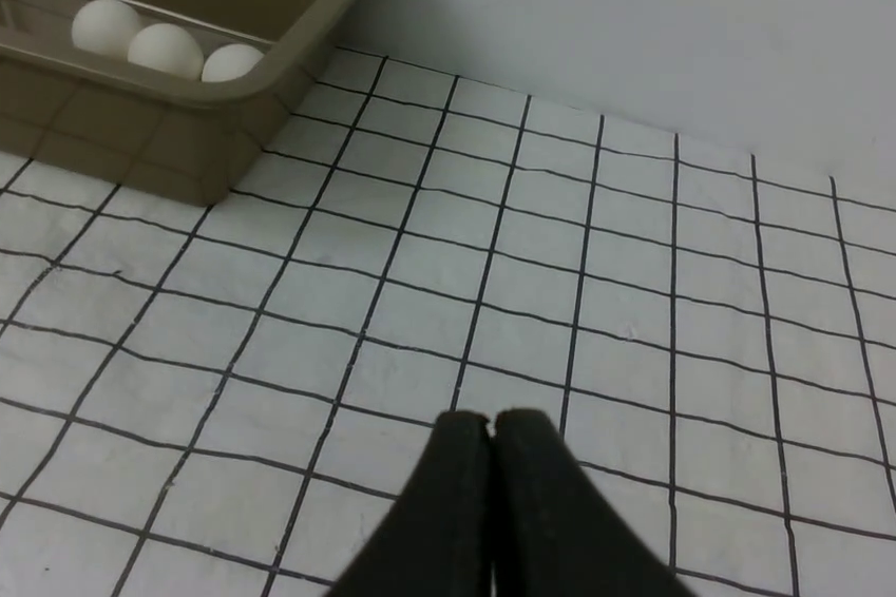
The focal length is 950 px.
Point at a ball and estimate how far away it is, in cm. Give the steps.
Position in the image: (105, 29)
Endpoints: (74, 19), (136, 34)
Apparent span = √((136 − 74)² + (34 − 19)²) = 64 px
Actual span ≈ 3.4 cm
Depth = focal length × actual span ÷ apparent span = 950 × 3.4 ÷ 64 = 50.5 cm
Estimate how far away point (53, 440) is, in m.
0.368
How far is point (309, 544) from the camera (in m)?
0.352
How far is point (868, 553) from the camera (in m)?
0.388
